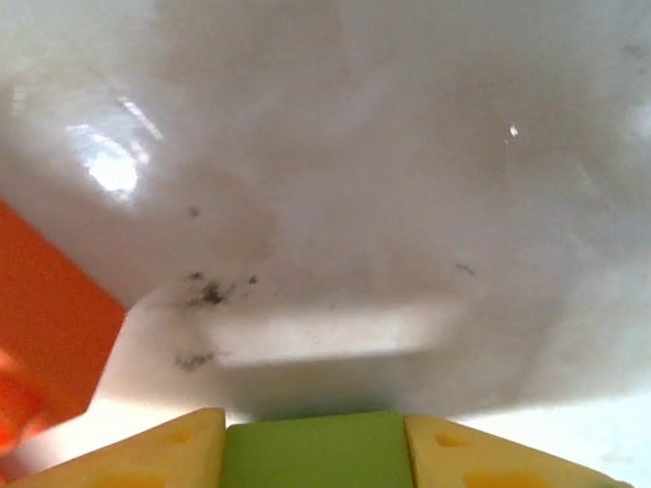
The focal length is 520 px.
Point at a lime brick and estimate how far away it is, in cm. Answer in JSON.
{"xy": [312, 466], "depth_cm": 7.9}
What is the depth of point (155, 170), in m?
0.07
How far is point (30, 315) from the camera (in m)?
0.07
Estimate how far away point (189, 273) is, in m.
0.08
